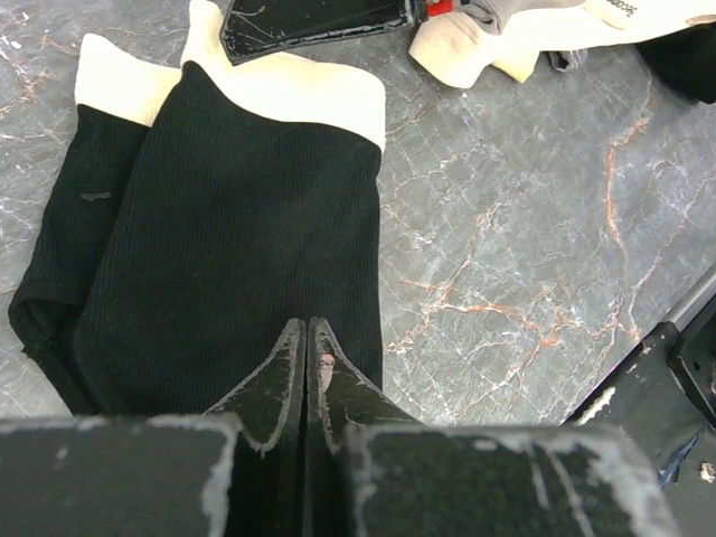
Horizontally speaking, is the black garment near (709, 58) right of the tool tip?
yes
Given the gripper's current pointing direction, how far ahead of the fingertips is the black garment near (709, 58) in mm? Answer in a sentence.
The remaining forward travel before the fingers are even with the black garment near (709, 58) is 258 mm.
